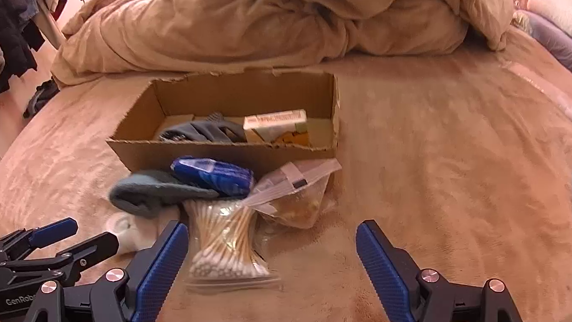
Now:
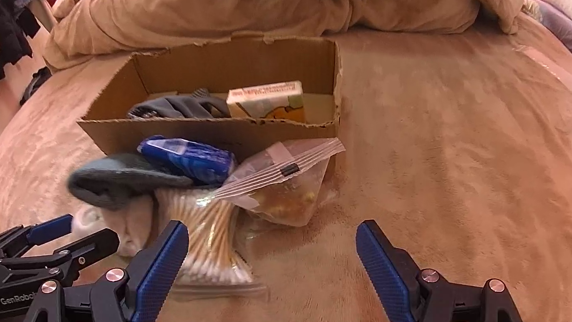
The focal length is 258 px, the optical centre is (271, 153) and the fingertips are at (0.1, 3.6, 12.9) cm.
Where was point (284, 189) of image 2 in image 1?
[295, 199]
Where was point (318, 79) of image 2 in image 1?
[319, 107]
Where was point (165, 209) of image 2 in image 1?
[194, 216]
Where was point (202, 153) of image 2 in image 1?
[228, 171]
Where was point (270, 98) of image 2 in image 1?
[280, 125]
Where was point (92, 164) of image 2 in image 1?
[131, 179]
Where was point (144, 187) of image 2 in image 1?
[174, 199]
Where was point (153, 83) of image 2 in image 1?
[171, 106]
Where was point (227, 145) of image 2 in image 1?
[247, 164]
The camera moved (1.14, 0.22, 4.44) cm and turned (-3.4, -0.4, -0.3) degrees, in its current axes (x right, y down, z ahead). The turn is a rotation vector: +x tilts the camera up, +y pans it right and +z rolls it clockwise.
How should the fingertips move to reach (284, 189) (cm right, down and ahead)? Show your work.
Match in image 1: (295, 199)
Lens distortion: small
Without the rotation = (295, 199) rotated by (3.4, 0.4, 0.3) degrees = (296, 184)
Shift in x = 296 − 284 = 12 px
Pixels from centre = 296 − 271 = 25 px
Depth = (focal length × move right − pixels from centre × move ahead) / shift = (258 × 1.14 − 25 × 4.44) / 12 = (294.12 − 111) / 12 = 183.12 / 12 = 15.3 cm
Right of the camera = (x − centre x) × depth / focal length = (284 − 271) × 15.3 / 258 = 0.8 cm
Down from the camera = (y − centre y) × depth / focal length = (189 − 153) × 15.3 / 258 = 2.1 cm
From the fingertips = (right, down, depth) − fingertips = (0.8, 2.1, 15.3) − (0.1, 3.6, 12.9) = (0.7, -1.5, 2.4) cm
Between the fingers? no
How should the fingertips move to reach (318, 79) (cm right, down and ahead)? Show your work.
Match in image 1: (319, 107)
Lens distortion: too large to triangulate
Depth ≈ 26.3 cm
Right of the camera ≈ 4.9 cm
Down from the camera ≈ -7.8 cm
From the fingertips = (right, down, depth) − fingertips = (4.9, -7.8, 26.3) − (0.1, 3.6, 12.9) = (4.8, -11.4, 13.4) cm
Between the fingers? no
